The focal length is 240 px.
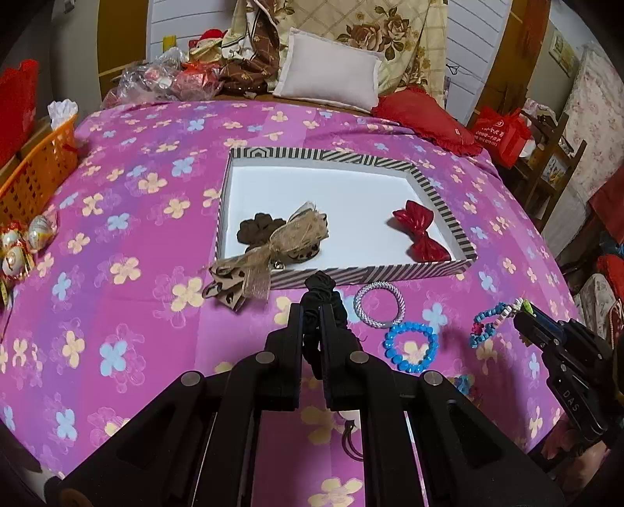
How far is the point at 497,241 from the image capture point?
38.4 cm

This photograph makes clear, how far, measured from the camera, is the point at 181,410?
0.05 metres

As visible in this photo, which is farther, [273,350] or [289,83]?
[289,83]

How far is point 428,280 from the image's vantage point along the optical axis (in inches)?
11.26

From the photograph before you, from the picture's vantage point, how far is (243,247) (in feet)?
0.87

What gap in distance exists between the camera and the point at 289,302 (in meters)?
0.24

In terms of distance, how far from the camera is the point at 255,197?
320 mm

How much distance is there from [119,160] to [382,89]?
1.03 m

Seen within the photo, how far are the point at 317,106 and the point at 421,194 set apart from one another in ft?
1.94

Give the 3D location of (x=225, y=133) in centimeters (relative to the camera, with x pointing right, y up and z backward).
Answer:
(-17.4, 25.4, -43.7)

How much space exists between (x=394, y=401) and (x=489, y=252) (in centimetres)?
43.5

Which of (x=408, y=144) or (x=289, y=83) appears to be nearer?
(x=408, y=144)

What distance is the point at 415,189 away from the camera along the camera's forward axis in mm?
404

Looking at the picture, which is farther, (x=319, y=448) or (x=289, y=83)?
(x=289, y=83)

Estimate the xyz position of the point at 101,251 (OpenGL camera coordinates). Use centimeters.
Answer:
(-26.5, 0.4, -22.3)

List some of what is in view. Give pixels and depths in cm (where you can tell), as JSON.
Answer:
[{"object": "leopard ribbon bow", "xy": [254, 269], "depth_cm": 19.0}, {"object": "red bow", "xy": [419, 230], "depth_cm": 30.8}, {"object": "white beaded bracelet", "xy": [379, 304]}, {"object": "blue bead bracelet", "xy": [412, 345]}, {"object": "orange basket", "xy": [35, 172]}, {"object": "black scrunchie", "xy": [322, 296], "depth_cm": 13.4}]

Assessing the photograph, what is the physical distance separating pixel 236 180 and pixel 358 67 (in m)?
0.84

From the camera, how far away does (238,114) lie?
0.51m
